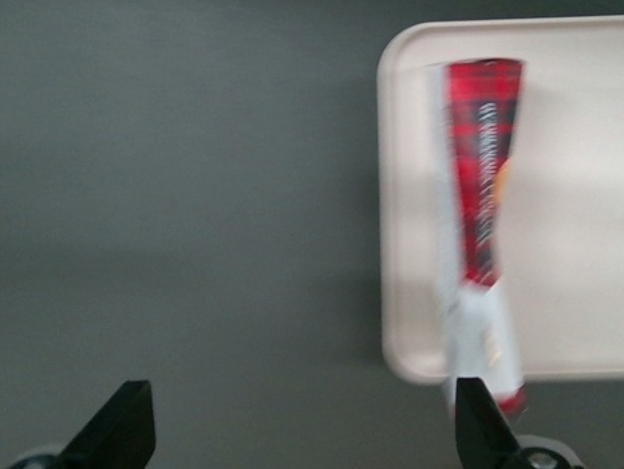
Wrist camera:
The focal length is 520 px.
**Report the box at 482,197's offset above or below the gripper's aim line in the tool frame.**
Move 4.4cm up.

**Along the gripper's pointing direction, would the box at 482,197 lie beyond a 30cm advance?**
no

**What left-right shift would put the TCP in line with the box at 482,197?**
It comes to 8.9cm right.

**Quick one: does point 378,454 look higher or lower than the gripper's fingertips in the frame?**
In the frame, point 378,454 appears lower than the gripper's fingertips.

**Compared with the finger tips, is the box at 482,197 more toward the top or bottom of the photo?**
The box at 482,197 is nearer the top of the photo than the finger tips.

